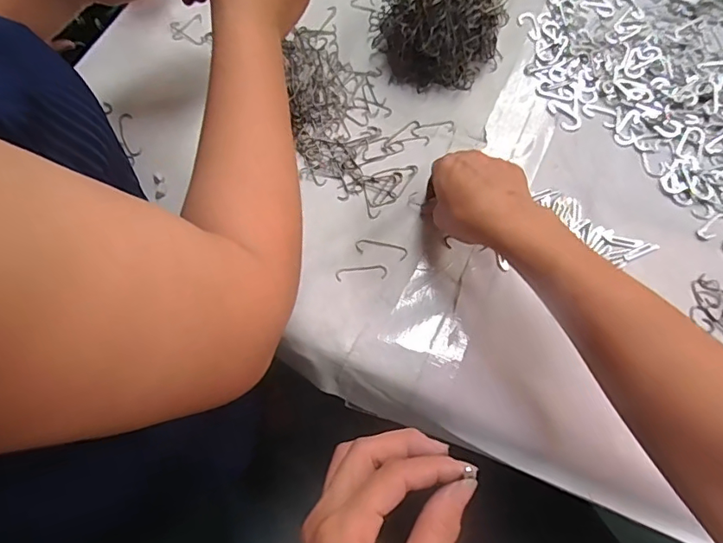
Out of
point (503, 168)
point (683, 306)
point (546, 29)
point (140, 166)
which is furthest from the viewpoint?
point (546, 29)

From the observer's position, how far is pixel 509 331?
408 millimetres

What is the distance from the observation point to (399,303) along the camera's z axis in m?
0.422

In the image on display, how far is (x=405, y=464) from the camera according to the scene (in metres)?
0.250

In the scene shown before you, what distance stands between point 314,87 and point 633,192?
316 millimetres

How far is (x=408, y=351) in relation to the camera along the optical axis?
15.89 inches

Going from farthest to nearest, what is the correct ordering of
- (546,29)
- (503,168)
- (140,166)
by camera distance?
(546,29) > (140,166) > (503,168)

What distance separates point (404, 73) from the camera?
49.7 cm

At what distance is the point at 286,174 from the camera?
316 mm

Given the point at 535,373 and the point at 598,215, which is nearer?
the point at 535,373

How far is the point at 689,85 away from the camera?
19.08 inches

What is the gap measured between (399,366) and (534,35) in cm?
37.3

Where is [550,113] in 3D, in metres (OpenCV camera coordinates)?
(0.182, -0.152, 0.486)

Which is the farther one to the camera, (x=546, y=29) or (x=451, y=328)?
(x=546, y=29)

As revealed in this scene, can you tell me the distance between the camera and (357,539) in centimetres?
22.8

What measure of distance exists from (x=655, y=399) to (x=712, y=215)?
0.252m

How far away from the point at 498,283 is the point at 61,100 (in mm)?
330

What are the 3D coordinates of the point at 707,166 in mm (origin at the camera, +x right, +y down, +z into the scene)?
(313, -95, 456)

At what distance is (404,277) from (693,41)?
0.387 meters

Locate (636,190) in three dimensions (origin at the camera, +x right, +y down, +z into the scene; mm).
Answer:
(247, -73, 454)

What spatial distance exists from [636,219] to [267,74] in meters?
0.332

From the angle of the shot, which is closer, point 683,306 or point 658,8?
point 683,306

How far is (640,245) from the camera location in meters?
0.431
